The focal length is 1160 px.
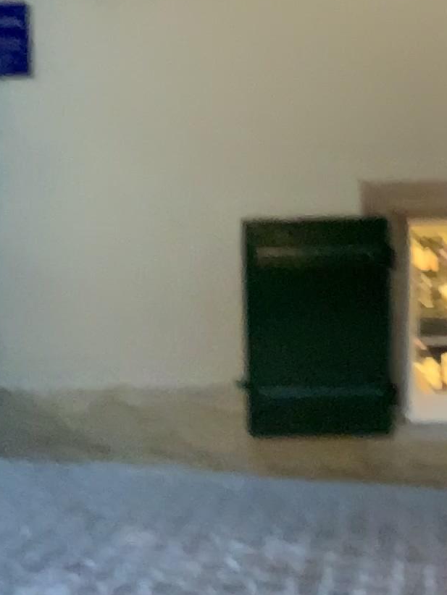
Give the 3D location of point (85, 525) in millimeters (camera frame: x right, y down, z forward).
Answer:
(-430, 715, 3764)

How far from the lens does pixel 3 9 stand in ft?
14.4

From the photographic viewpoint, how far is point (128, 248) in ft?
14.6

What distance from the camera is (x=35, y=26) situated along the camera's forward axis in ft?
14.4

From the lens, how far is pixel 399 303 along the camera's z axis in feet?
14.8

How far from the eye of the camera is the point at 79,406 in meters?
4.54

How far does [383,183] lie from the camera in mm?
4271

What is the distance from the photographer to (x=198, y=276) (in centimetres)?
443

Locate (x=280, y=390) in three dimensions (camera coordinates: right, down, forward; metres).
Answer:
(0.21, 0.34, 4.36)

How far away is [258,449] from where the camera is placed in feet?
14.3

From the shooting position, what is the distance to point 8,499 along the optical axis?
402cm
